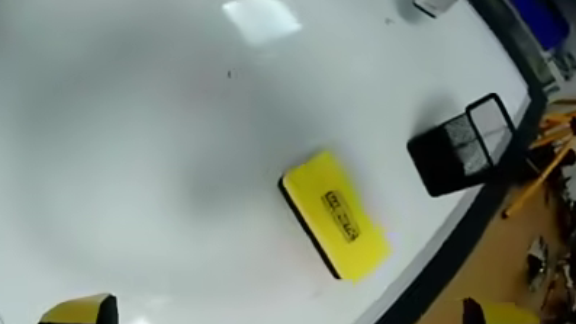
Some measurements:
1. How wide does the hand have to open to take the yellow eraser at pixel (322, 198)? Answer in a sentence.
It measures about 2.1 inches.
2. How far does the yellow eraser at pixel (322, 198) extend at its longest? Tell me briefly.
4.3 inches.
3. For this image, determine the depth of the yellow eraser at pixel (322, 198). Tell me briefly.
Depth: 9.9 inches.
